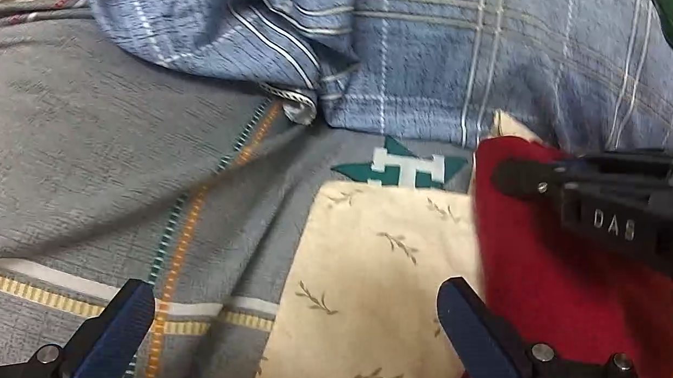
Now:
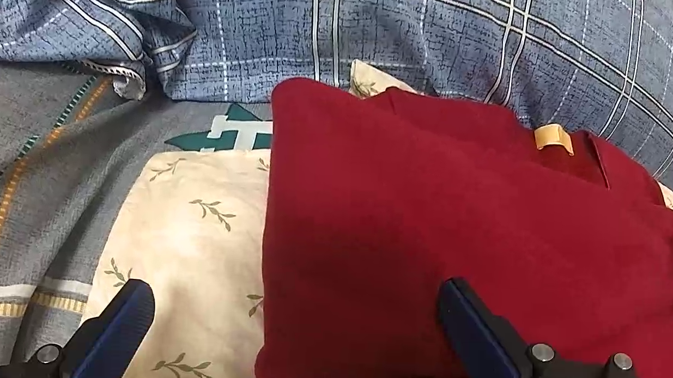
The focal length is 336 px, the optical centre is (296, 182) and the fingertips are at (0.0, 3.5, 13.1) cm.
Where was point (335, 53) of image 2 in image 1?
[484, 103]
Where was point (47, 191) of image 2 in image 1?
[229, 211]
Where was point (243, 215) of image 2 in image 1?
[425, 250]
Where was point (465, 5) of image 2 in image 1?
[592, 71]
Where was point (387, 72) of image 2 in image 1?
[524, 124]
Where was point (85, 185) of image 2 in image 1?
[261, 206]
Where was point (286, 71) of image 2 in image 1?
[437, 112]
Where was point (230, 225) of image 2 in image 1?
[416, 259]
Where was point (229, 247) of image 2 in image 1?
[415, 278]
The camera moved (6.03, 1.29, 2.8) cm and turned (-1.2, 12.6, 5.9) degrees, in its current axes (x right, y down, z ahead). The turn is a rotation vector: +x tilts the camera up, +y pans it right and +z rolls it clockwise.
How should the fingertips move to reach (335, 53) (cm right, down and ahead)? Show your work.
Same point in image 1: (484, 103)
Lens distortion: too large to triangulate
Depth by eye ≈ 22.9 cm
Right of the camera ≈ 2.9 cm
Down from the camera ≈ -9.3 cm
Offset = (right, down, depth) − fingertips = (2.9, -9.3, 22.9) − (0.0, 3.5, 13.1) = (2.9, -12.8, 9.8) cm
Between the fingers? no
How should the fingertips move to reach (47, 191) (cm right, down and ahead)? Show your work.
Same point in image 1: (229, 211)
Lens distortion: too large to triangulate
Depth by eye ≈ 14.5 cm
Right of the camera ≈ -13.5 cm
Down from the camera ≈ 0.5 cm
Offset = (right, down, depth) − fingertips = (-13.5, 0.5, 14.5) − (0.0, 3.5, 13.1) = (-13.5, -3.0, 1.4) cm
Between the fingers? no
